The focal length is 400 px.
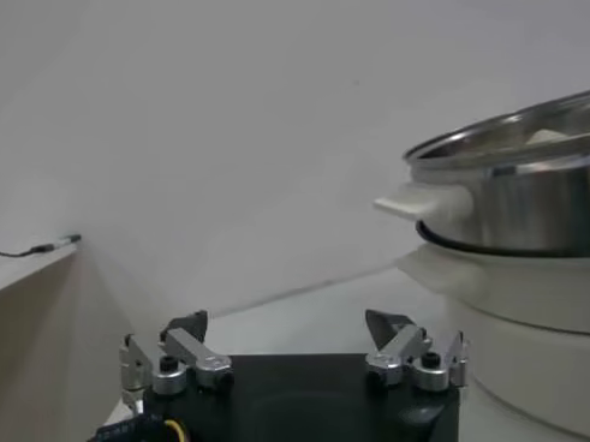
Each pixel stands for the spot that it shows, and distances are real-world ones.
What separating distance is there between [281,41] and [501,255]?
1.631ft

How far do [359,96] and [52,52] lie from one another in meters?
0.510

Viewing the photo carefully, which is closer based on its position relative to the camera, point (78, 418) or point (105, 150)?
point (105, 150)

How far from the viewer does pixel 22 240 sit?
2.237 ft

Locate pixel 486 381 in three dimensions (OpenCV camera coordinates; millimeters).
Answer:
(160, 135, 342)

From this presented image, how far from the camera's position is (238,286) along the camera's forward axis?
71.6cm

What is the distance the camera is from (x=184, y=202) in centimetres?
68.0

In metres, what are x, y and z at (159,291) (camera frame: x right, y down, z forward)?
(-0.252, 0.130, 0.712)

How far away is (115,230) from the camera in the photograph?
2.246ft

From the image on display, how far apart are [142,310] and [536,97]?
77.3 cm

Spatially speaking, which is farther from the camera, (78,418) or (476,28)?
(78,418)

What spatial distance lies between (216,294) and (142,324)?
157mm

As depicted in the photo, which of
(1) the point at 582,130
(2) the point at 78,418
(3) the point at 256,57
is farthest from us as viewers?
(2) the point at 78,418

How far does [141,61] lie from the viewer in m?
0.627

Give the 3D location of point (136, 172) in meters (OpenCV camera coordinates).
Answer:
(-0.275, -0.084, 0.665)

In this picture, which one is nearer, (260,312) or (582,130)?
(582,130)

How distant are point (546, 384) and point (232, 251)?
1.669 feet

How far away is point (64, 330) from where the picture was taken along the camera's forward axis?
0.721 metres

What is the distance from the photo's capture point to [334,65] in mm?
642

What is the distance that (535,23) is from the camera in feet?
2.105

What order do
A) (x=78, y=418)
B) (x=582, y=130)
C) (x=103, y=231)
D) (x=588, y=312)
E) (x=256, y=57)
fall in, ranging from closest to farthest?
(x=588, y=312) < (x=582, y=130) < (x=256, y=57) < (x=103, y=231) < (x=78, y=418)

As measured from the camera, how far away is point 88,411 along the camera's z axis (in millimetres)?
761

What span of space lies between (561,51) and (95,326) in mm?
930
